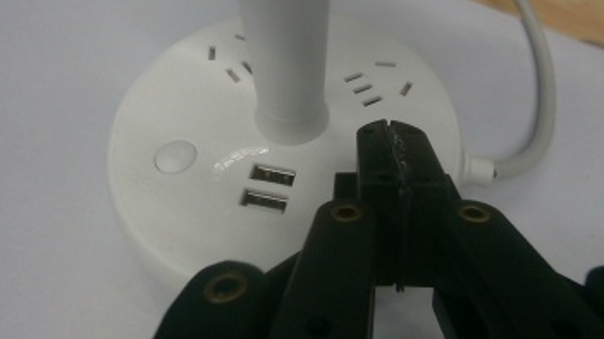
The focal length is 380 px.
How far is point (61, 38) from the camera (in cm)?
17.9
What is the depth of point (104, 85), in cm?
16.5
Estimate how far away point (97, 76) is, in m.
0.167
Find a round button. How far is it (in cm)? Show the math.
Pixel: (176, 157)
Edge pixels: (154, 156), (195, 156)
Size in the image = 195 - 154 = 41 px
Real size ≈ 1.2 cm
Depth = focal length * real size / size in the image = 380 * 1.2 / 41 = 11.1 cm
